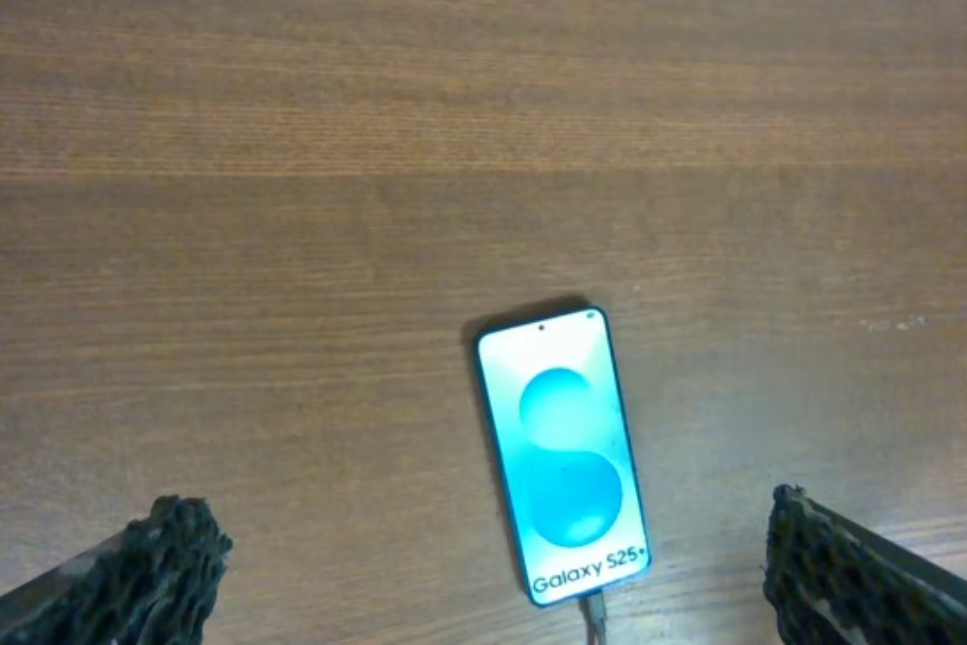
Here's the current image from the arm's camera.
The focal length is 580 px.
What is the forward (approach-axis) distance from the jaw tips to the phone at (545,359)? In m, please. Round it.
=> 0.20 metres
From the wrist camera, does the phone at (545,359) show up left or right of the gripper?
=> right
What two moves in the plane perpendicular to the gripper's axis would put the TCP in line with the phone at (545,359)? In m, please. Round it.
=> right 0.03 metres and down 0.08 metres
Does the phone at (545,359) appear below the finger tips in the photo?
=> no
